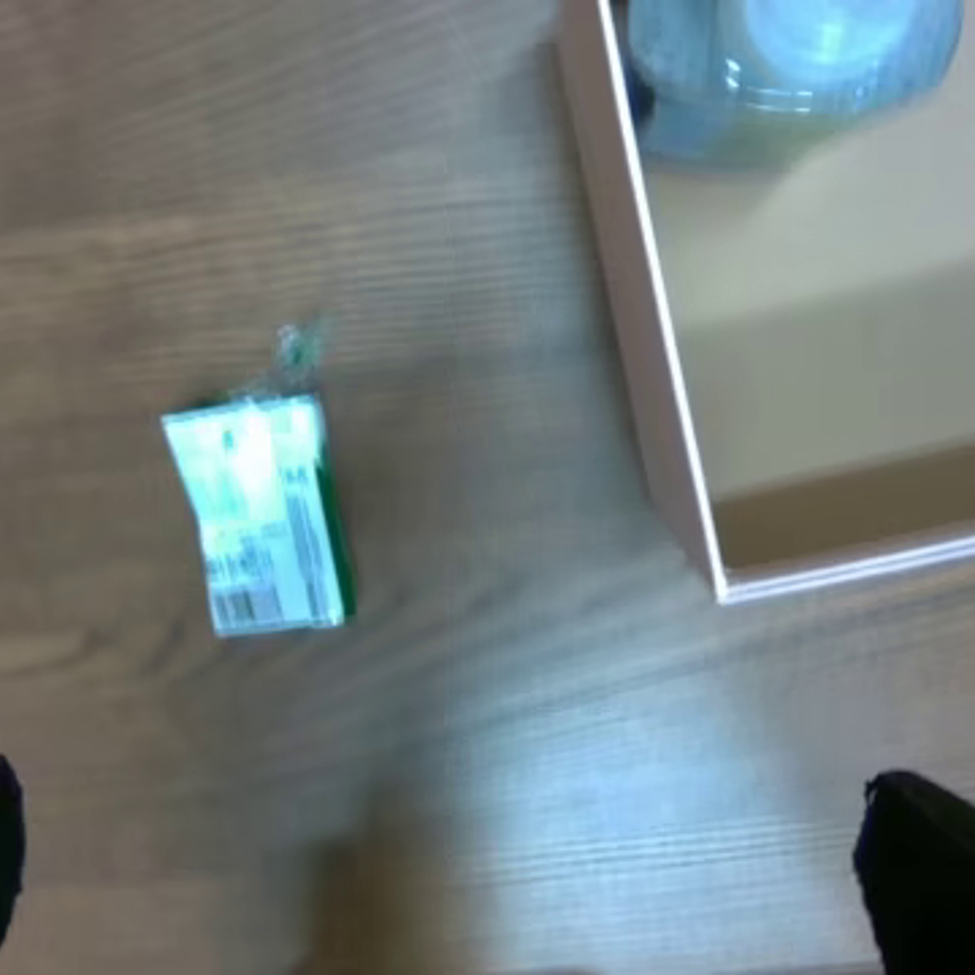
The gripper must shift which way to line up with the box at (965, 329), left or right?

My answer: right.

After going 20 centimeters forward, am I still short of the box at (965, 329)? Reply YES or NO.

YES

